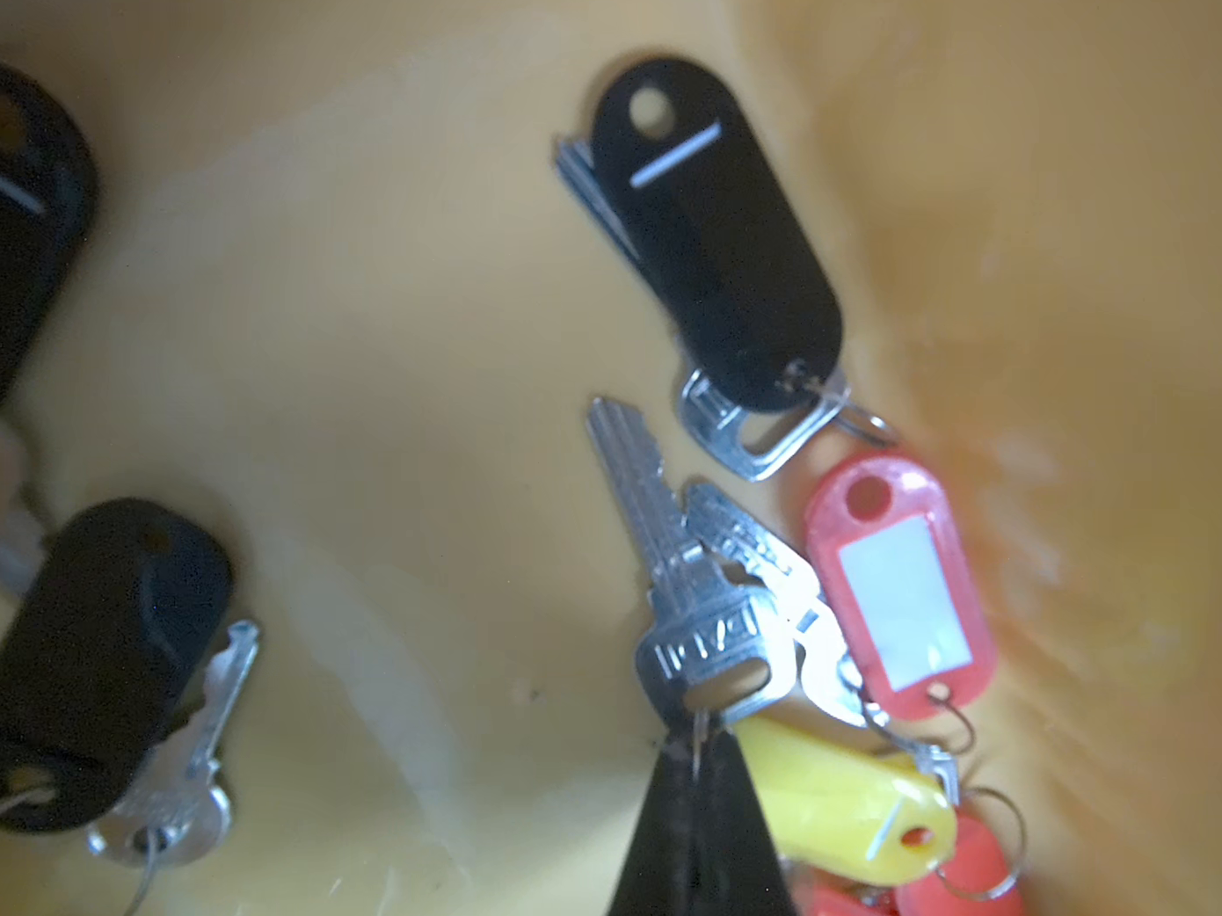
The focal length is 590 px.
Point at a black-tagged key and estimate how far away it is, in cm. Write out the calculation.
Pixel: (71, 708)
Opposite edges: (8, 828), (175, 514)
Apparent size = √((175 - 8)² + (828 - 514)²) = 356 px
True size ≈ 5.0 cm
Depth = focal length × true size / apparent size = 590 × 5.0 / 356 = 8.3 cm
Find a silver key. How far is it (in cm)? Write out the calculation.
Pixel: (722, 628)
Opposite edges: (598, 399), (742, 717)
Apparent size = √((742 - 598)² + (717 - 399)²) = 349 px
True size ≈ 5.4 cm
Depth = focal length × true size / apparent size = 590 × 5.4 / 349 = 9.1 cm
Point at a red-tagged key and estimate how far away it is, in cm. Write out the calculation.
Pixel: (886, 551)
Opposite edges: (851, 458), (940, 684)
Apparent size = √((940 - 851)² + (684 - 458)²) = 243 px
True size ≈ 3.9 cm
Depth = focal length × true size / apparent size = 590 × 3.9 / 243 = 9.5 cm
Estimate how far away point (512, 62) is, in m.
0.079
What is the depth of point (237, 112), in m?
0.076
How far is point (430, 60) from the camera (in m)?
0.077
